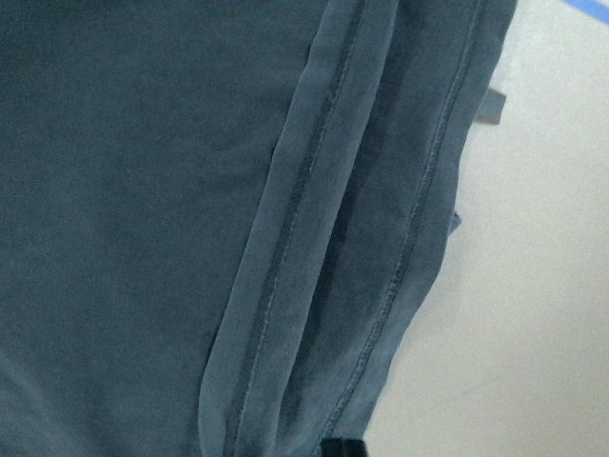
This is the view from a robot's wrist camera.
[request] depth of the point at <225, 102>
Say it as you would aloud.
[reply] Twenty-two centimetres
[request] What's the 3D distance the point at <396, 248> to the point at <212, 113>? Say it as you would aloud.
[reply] Eleven centimetres
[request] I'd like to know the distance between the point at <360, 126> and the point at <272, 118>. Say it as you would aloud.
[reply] Four centimetres
